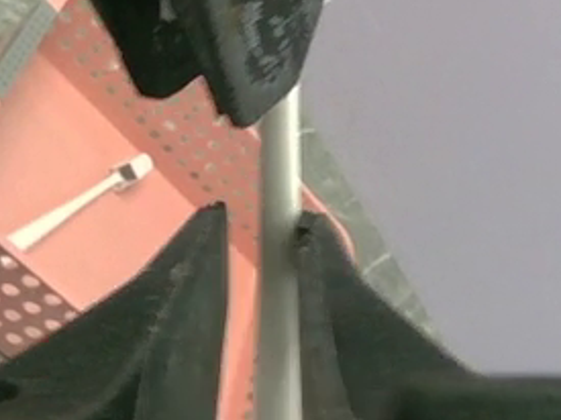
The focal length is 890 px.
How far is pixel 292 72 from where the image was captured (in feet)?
0.40

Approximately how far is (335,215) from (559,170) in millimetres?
209

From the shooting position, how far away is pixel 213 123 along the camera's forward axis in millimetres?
615

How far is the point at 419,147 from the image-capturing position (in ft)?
2.75

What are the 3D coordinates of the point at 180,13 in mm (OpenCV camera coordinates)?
(-12, -24, 107)

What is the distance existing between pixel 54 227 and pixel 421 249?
1.478 ft

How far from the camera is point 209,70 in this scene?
4.40 inches

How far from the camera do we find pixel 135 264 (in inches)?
23.38

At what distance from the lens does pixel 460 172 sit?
2.746 feet

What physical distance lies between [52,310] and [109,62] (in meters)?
0.21

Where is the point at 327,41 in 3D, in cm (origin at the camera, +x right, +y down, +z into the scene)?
(4.4, -15.8, 81.9)

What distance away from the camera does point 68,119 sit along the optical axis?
1.915ft

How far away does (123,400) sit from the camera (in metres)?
0.07

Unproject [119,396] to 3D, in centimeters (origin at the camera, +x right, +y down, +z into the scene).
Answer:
(-1.3, 1.5, 7.3)

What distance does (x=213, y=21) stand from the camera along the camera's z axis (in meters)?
0.10
